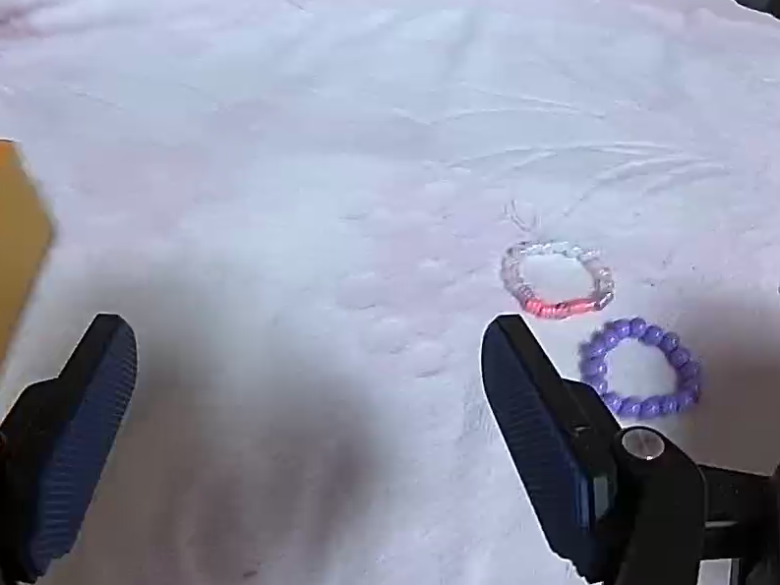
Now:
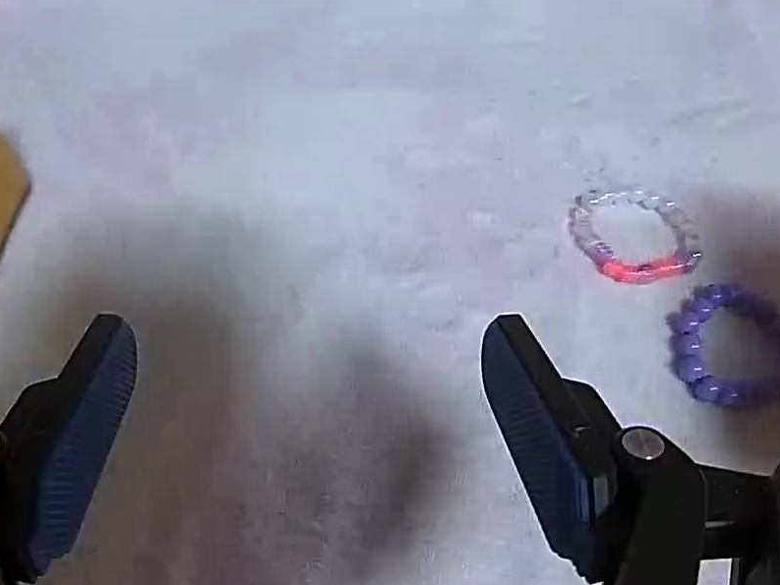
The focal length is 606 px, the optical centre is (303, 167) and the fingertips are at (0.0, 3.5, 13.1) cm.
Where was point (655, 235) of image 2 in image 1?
[575, 279]
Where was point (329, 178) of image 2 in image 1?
[303, 230]
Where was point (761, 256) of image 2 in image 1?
[674, 294]
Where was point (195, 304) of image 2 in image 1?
[188, 332]
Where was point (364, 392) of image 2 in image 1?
[327, 409]
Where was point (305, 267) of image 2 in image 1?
[280, 303]
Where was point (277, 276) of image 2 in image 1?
[256, 310]
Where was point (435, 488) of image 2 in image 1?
[382, 488]
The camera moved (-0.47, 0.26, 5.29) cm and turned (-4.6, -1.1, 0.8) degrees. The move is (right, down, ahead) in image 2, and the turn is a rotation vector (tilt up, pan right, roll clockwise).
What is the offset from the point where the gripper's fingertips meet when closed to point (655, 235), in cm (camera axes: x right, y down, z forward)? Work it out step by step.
Match in image 1: (575, 279)
Lens distortion: too large to triangulate
Depth ≈ 21.5 cm
Right of the camera ≈ 14.3 cm
Down from the camera ≈ 2.8 cm
Offset = (right, down, depth) − fingertips = (14.3, 2.8, 21.5) − (0.0, 3.5, 13.1) = (14.3, -0.7, 8.4) cm
Would the fingertips close on that exact spot? no
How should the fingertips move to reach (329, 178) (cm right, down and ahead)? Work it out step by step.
Match in image 1: (303, 230)
Lens distortion: small
With the camera's turn undone = (303, 230) rotated by (4.6, 1.1, -0.8) degrees = (315, 181)
Disparity in x = 315 − 329 = -14 px
Pixels from centre = 315 − 303 = 12 px
Depth = (focal length × move right − pixels from centre × move ahead) / disparity = (606 × (-0.47) − 12 × 5.29) / (-14) = (-284.82 − 63.48) / (-14) = -348.3 / (-14) = 24.9 cm
Right of the camera = (x − centre x) × depth / focal length = (329 − 303) × 24.9 / 606 = 1.1 cm
Down from the camera = (y − centre y) × depth / focal length = (178 − 167) × 24.9 / 606 = 0.5 cm
Offset = (right, down, depth) − fingertips = (1.1, 0.5, 24.9) − (0.0, 3.5, 13.1) = (1.1, -3.0, 11.8) cm
Would the fingertips close on that exact spot? no
